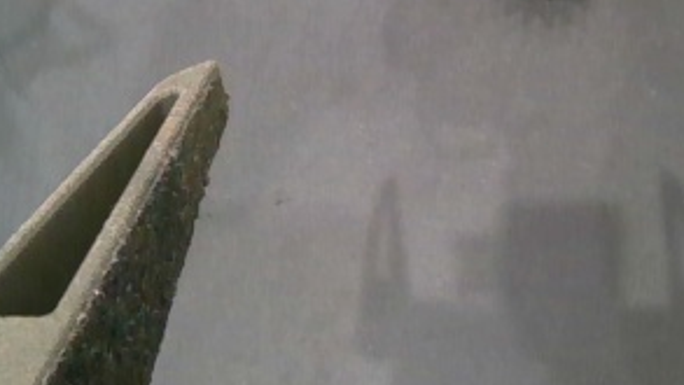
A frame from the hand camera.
Operator: What is the distance between the camera and point (152, 145)?
Robot: It's 4.1 in away.
Operator: how about point (171, 248), is it farther than 3 in from the camera
Yes or no?
Robot: yes
Operator: Say which is nearer to the lens: point (120, 183) or point (334, 367).
Robot: It looks like point (120, 183) is nearer.
